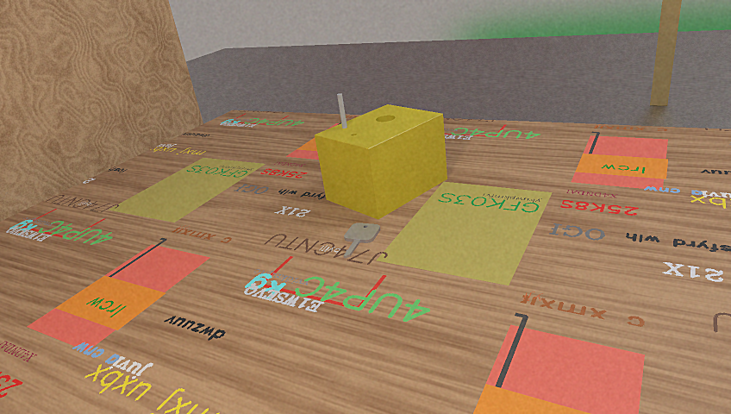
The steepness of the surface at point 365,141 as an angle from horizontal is 0 deg.
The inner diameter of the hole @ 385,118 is 0.019 m.
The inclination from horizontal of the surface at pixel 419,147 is 90 deg.
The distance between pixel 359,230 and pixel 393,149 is 0.078 m.
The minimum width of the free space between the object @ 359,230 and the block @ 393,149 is 0.013 m.
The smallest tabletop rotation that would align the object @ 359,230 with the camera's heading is 25 deg.
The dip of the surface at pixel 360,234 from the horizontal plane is 0 deg.
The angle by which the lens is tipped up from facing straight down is 63 deg.
